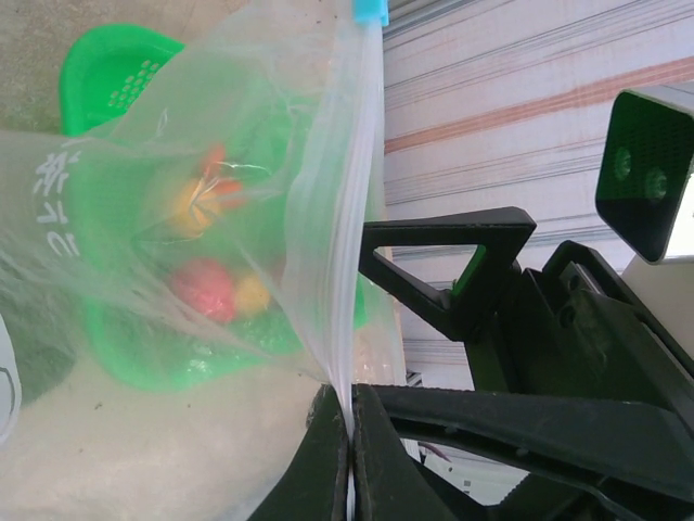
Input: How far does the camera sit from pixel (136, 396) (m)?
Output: 0.356
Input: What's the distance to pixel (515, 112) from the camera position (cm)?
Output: 73.7
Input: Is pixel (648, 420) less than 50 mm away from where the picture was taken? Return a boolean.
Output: false
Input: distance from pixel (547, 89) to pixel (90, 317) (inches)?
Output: 29.2
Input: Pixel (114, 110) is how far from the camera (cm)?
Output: 36.5
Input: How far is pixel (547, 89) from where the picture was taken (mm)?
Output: 708
